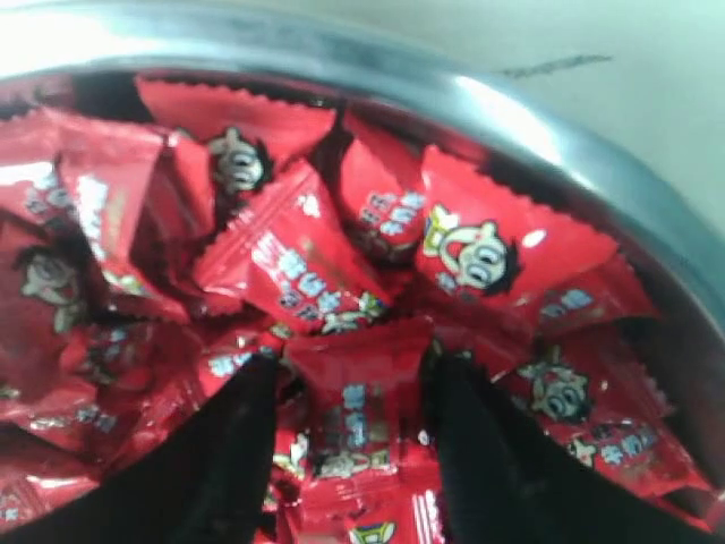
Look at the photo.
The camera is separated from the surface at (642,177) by 77 millimeters.
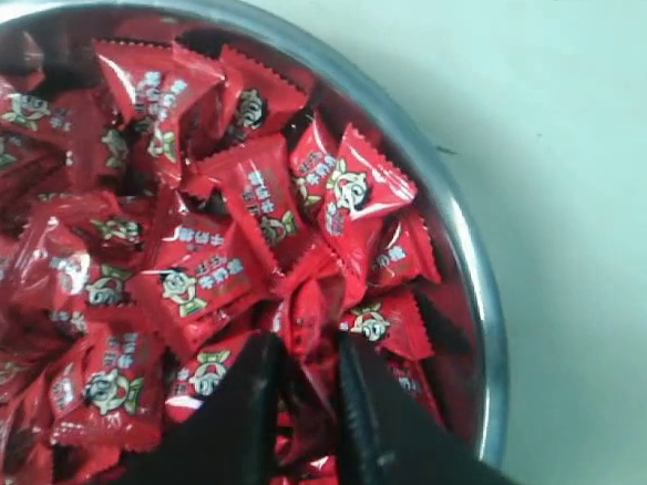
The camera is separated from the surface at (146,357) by 163 millimeters.
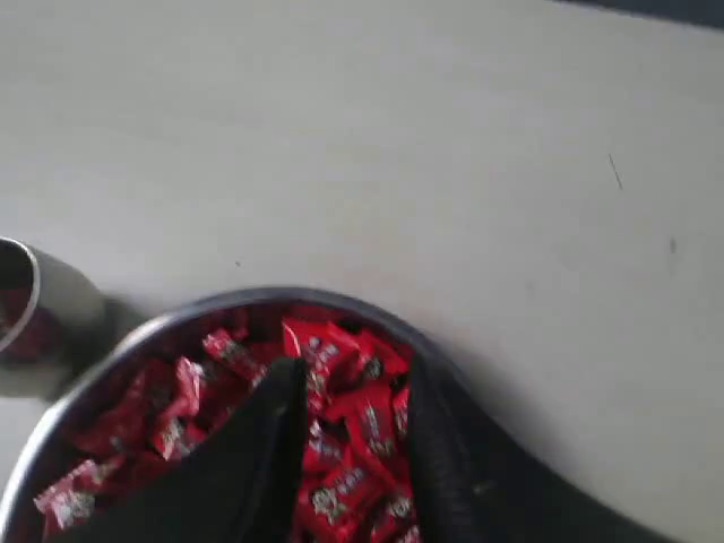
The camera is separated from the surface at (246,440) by 82 millimeters.
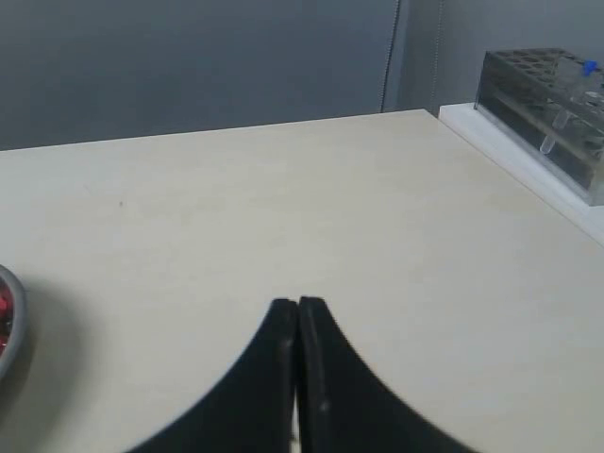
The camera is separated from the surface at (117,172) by 567 millimeters.
